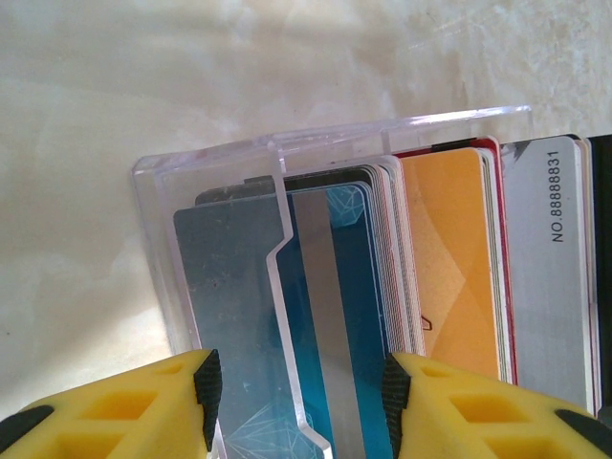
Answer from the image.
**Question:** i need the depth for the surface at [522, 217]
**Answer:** Looking through the camera, the surface at [522, 217] is about 12.0 centimeters away.

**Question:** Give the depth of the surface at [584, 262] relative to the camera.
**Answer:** The surface at [584, 262] is at a depth of 11.7 centimeters.

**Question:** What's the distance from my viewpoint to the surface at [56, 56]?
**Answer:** Looking through the camera, the surface at [56, 56] is about 9.6 centimeters away.

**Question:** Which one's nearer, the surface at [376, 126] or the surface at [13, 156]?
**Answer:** Comparing how far the surface at [376, 126] and the surface at [13, 156] are from the camera, the nearer is the surface at [13, 156].

